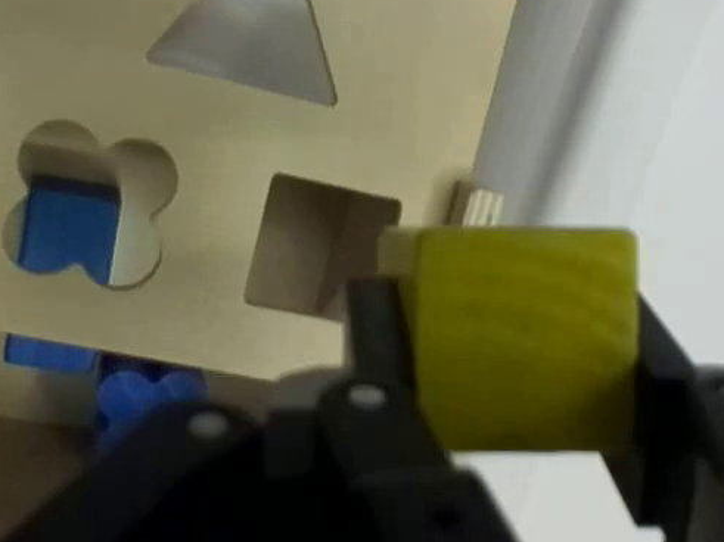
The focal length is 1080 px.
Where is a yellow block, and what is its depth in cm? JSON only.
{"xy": [522, 343], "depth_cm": 14.6}
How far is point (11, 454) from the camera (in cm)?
36.0
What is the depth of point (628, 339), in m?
0.142
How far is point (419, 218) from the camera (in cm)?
28.4
